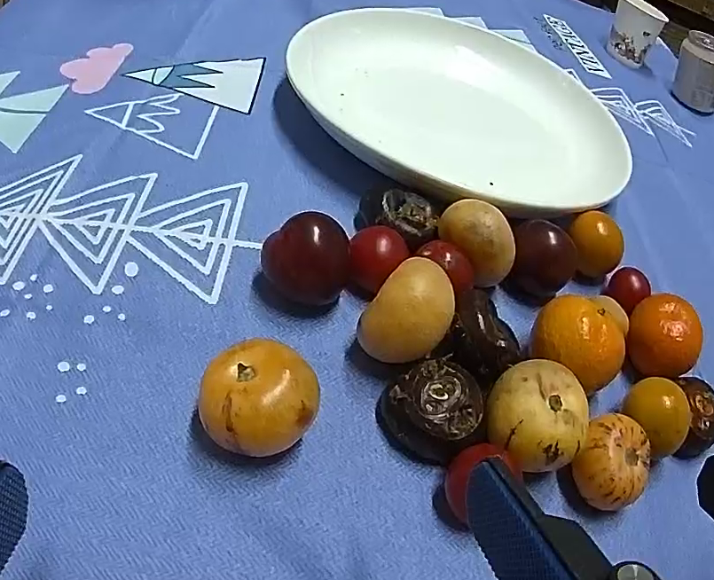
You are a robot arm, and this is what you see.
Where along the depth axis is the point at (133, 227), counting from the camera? The point at (133, 227) sits about 0.263 meters away.
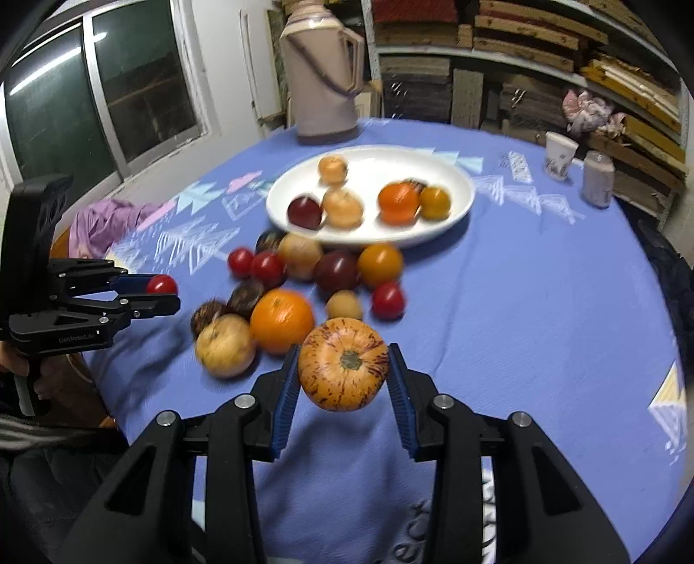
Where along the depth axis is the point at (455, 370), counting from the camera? The point at (455, 370) sits about 0.168 meters away.
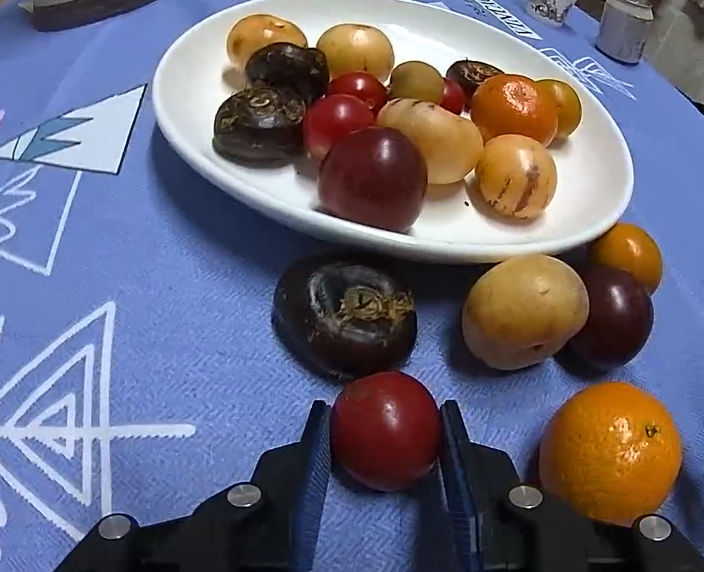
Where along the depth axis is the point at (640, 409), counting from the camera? The point at (640, 409) sits about 0.103 meters away.
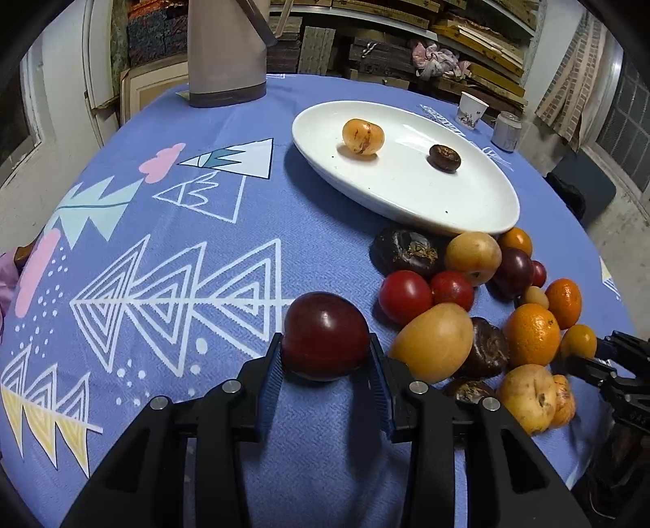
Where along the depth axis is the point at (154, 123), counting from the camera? The point at (154, 123) sits about 0.282 meters away.
